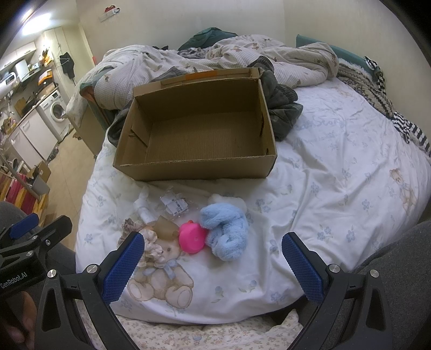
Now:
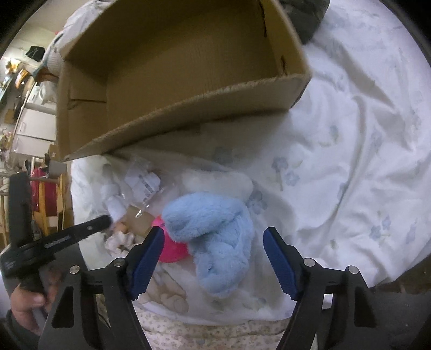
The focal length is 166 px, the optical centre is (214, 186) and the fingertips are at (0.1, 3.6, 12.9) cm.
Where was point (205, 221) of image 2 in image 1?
[227, 214]
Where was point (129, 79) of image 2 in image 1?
[171, 138]
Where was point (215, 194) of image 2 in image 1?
[231, 204]
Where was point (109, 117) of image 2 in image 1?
[147, 158]
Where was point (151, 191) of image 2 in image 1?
[181, 209]
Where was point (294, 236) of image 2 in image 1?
[269, 232]
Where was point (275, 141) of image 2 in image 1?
[258, 191]
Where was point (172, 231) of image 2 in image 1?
[206, 220]
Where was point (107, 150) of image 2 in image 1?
[143, 179]
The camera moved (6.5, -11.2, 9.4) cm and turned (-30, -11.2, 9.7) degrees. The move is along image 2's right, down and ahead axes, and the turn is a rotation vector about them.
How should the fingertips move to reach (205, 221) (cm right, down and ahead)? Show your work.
Same point in image 1: (227, 214)
Lens distortion: small
With the camera's turn undone = (227, 214) rotated by (30, 11.2, -9.7) degrees = (260, 118)
Shift in y = 118 - 221 = -103 px
Pixels from centre = 118 - 186 = -68 px
Depth = (focal length × move down - pixels from centre × move ahead) / shift = (166 × (-11.2) - (-68) × 9.4) / (-103) = (-1859.2 - (-639.2)) / (-103) = -1220 / (-103) = 11.8 cm
Right of the camera = (x - centre x) × depth / focal length = (205 - 214) × 11.8 / 166 = -0.6 cm
Down from the camera = (y - centre y) × depth / focal length = (221 - 186) × 11.8 / 166 = 2.5 cm
From the fingertips = (right, down, depth) - fingertips = (-0.6, 2.5, 11.8) - (0.1, 3.6, 12.9) = (-0.7, -1.1, -1.1) cm
Between the fingers? maybe
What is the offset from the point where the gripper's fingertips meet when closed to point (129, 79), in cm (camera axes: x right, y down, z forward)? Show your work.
Same point in image 1: (171, 138)
Lens distortion: too large to triangulate
Depth by eye ≈ 19.8 cm
Right of the camera ≈ -13.5 cm
Down from the camera ≈ -17.2 cm
From the fingertips = (right, down, depth) - fingertips = (-13.5, -17.2, 19.8) - (0.1, 3.6, 12.9) = (-13.6, -20.8, 6.9) cm
Between the fingers? no
